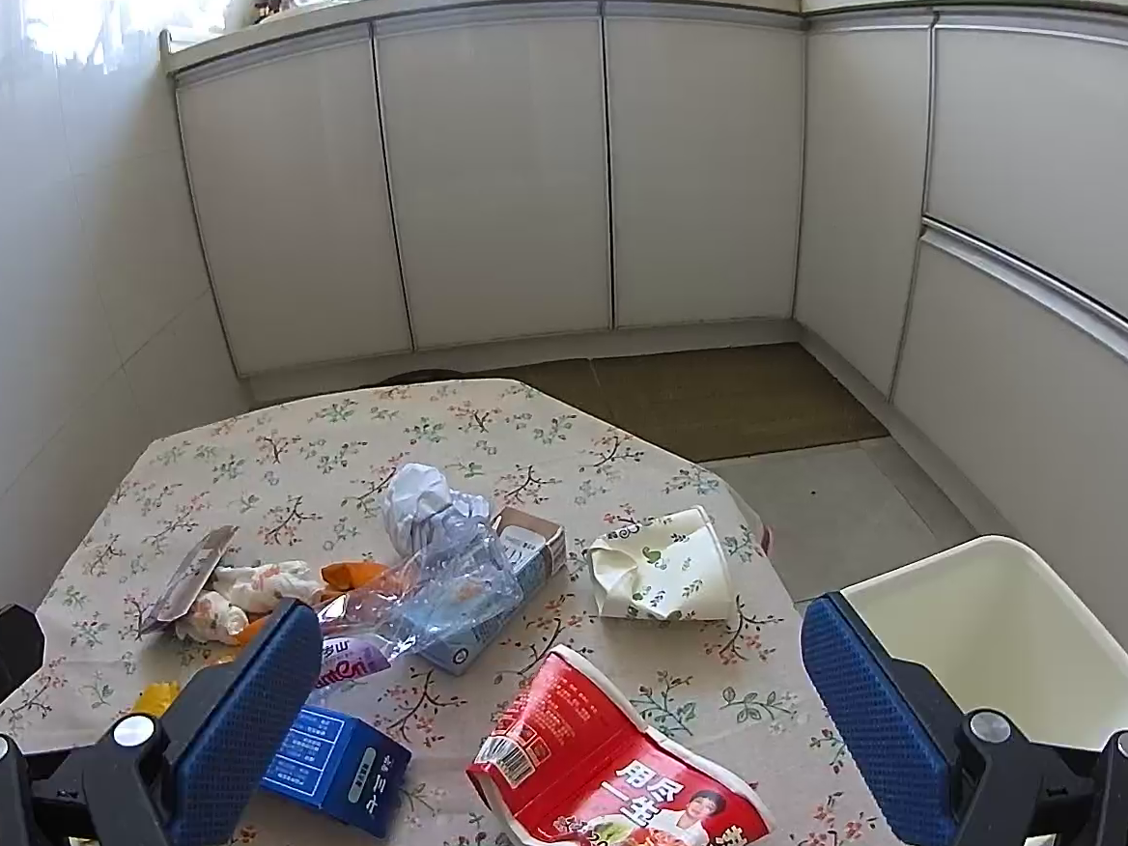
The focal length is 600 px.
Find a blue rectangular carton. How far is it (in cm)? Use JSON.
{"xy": [334, 765], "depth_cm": 24.4}
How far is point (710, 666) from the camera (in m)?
0.330
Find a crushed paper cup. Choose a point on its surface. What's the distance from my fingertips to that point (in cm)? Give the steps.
Where the fingertips would meet: pixel (567, 603), depth ≈ 12.9 cm
Crushed paper cup: pixel (662, 569), depth ≈ 36.5 cm
Ahead = object depth − fingertip depth = 36.5 − 12.9 = 23.6 cm
Right of the fingertips ≈ 6.1 cm
Down from the fingertips ≈ 4.5 cm
Straight-line distance = √(ahead² + right² + down²) = √(23.6² + 6.1² + 4.5²) = 24.8 cm
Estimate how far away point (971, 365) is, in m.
0.679
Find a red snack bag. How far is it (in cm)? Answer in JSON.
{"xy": [608, 804], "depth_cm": 23.5}
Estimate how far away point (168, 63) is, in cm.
74.7
